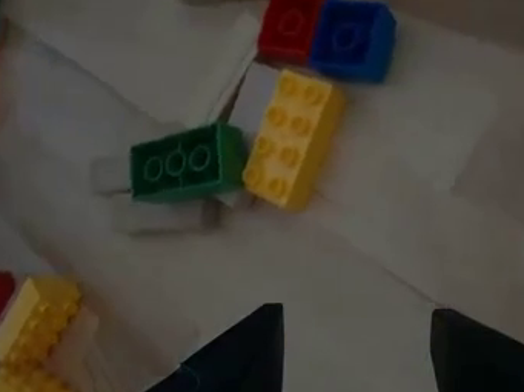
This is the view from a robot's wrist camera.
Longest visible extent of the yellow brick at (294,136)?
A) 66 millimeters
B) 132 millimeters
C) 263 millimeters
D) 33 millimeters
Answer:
A
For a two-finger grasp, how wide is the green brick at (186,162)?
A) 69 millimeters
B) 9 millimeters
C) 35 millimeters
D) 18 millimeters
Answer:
C
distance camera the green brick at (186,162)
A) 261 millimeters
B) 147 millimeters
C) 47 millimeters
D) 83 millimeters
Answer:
A
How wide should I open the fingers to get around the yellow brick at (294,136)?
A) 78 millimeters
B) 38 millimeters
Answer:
B
